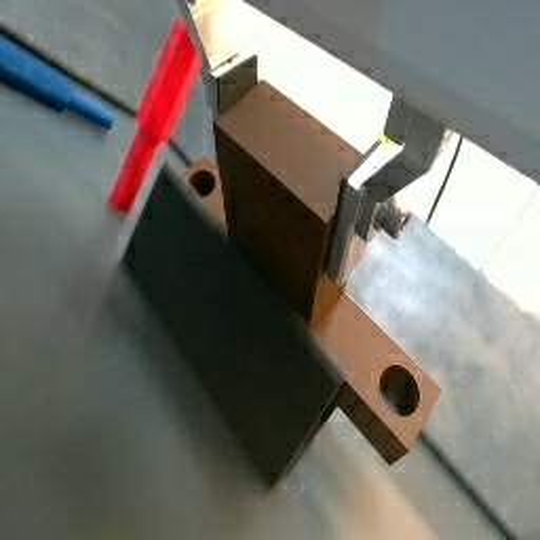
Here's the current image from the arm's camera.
> Between the spot at (281, 45) and the fixture @ (233, 349), what's closest to the camera?
fixture @ (233, 349)
> Please report the distance between the lens and the spot at (112, 403). In cm, please. Roughly is fine.
11
> How much further from the camera does the spot at (193, 271) appear to be than the spot at (425, 123), in cm? Roughly is fine.
7
